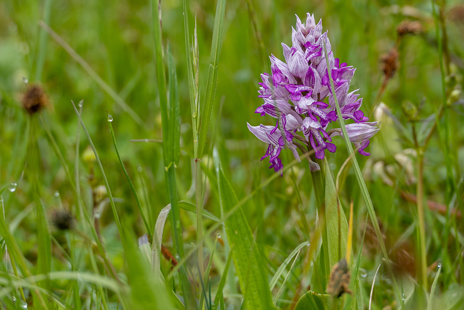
### Less than 3 inches from the camera: is that where the thin green stem located at <104, 177> is?
[A] Yes
[B] No
[B] No

### What distance is the individual orchid floret located at <273, 144> from the camera at?
[A] 13.7 inches
[B] 7.6 inches
[B] 7.6 inches

### Camera distance of the grass blade located at <361, 181>?
[A] 13.4 inches
[B] 7.0 inches
[C] 3.6 inches
[D] 1.9 inches
[B] 7.0 inches

### Let me know the depth of the green stalk located at <233, 211>.
[A] 40.6 inches
[B] 6.5 inches
[C] 12.0 inches
[D] 22.1 inches
[B] 6.5 inches

### Compute the depth of the purple orchid flower spike in camera coordinates.
[A] 3.9 inches
[B] 2.1 inches
[C] 7.2 inches
[D] 1.1 inches
[C] 7.2 inches

### Estimate depth: point <307, 80>.
[A] 7.3 inches
[B] 20.3 inches
[C] 10.3 inches
[D] 14.5 inches
[A] 7.3 inches

### Between the grass blade located at <361, 181> and the purple orchid flower spike located at <309, 98>, how far is it?
[A] 0.7 inches
[B] 0.4 inches
[C] 1.3 inches
[D] 2.4 inches
[C] 1.3 inches

